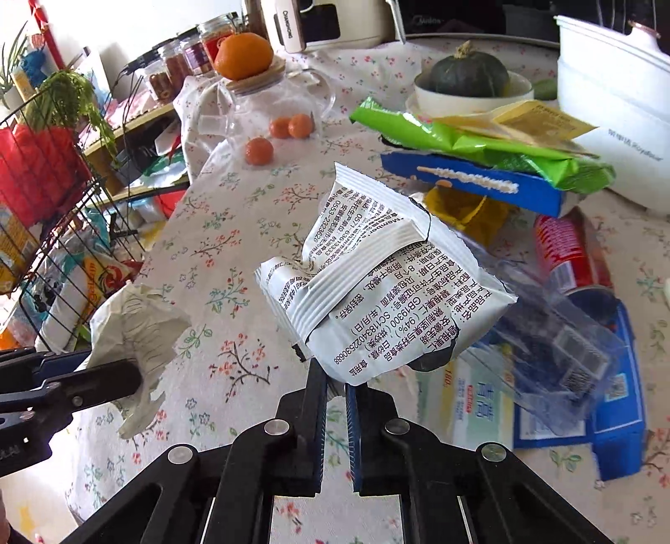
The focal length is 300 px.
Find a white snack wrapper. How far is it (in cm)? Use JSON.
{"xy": [377, 285], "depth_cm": 9.2}
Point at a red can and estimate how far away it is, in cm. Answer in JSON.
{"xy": [569, 255], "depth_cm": 14.4}
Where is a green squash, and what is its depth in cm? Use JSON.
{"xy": [465, 80], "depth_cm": 26.0}
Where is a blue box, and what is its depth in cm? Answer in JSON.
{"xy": [473, 184], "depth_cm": 19.3}
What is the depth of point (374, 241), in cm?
9.6
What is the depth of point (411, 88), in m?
0.431
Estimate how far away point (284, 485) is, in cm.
6.2
